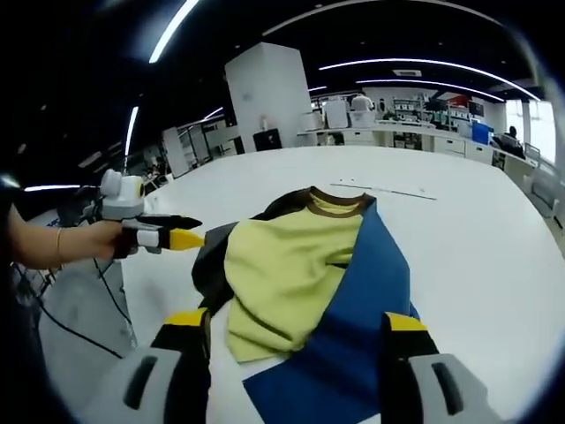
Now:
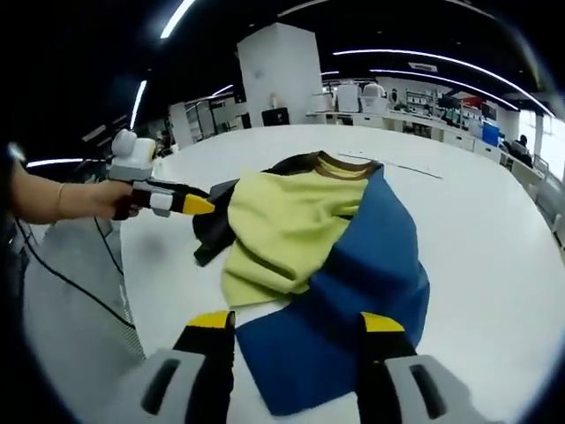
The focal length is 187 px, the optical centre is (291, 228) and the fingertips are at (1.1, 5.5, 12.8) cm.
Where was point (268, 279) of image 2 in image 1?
[269, 340]
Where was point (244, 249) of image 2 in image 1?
[244, 309]
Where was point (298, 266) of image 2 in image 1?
[295, 327]
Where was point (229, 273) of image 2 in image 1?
[233, 333]
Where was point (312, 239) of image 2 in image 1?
[307, 296]
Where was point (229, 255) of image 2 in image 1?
[231, 313]
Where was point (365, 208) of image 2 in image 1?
[359, 255]
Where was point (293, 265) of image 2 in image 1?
[290, 327]
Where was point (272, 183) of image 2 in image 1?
[266, 231]
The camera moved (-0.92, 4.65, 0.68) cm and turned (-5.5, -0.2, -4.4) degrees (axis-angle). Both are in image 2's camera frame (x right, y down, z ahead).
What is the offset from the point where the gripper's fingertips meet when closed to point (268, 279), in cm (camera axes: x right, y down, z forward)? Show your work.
In image 1: (269, 340)
Lens distortion: too large to triangulate
Depth by eye ≈ 16.5 cm
Right of the camera ≈ -2.1 cm
Down from the camera ≈ 4.7 cm
From the fingertips = (right, down, depth) - fingertips = (-2.1, 4.7, 16.5) - (1.1, 5.5, 12.8) = (-3.2, -0.8, 3.7) cm
Between the fingers? no
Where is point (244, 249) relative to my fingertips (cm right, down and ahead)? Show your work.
In image 1: (244, 309)
Lens distortion: too large to triangulate
Depth by eye ≈ 20.5 cm
Right of the camera ≈ -5.3 cm
Down from the camera ≈ 2.4 cm
From the fingertips = (right, down, depth) - fingertips = (-5.3, 2.4, 20.5) - (1.1, 5.5, 12.8) = (-6.4, -3.1, 7.7) cm
Between the fingers? no
